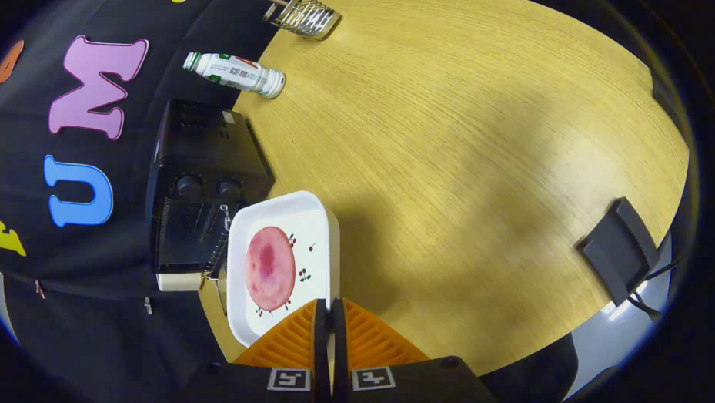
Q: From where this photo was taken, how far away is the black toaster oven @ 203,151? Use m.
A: 0.312 m
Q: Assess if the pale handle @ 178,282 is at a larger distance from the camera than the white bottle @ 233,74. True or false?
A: True
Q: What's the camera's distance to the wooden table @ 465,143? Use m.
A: 0.209 m
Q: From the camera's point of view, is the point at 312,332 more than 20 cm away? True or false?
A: False
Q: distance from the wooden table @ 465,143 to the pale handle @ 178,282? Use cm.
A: 82.6 cm
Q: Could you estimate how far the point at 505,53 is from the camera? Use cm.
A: 17.2 cm
